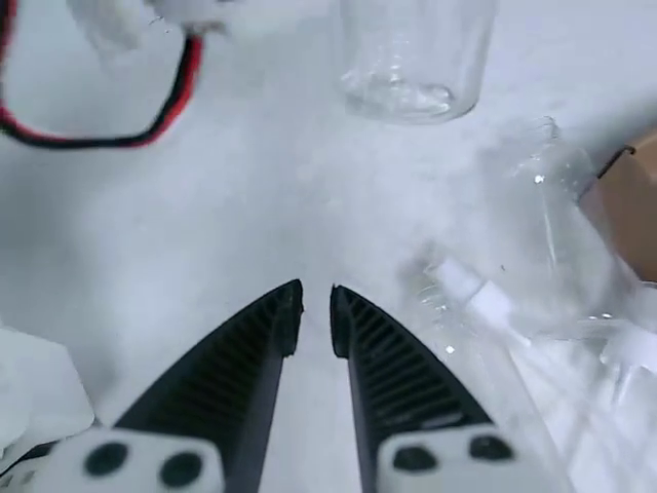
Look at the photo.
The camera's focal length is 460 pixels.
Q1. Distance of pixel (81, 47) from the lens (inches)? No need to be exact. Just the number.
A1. 13

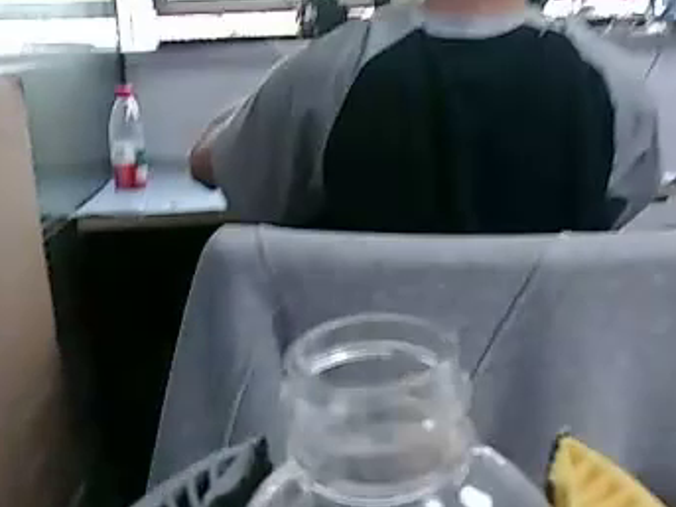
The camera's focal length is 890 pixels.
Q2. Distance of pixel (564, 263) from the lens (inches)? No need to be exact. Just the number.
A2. 19

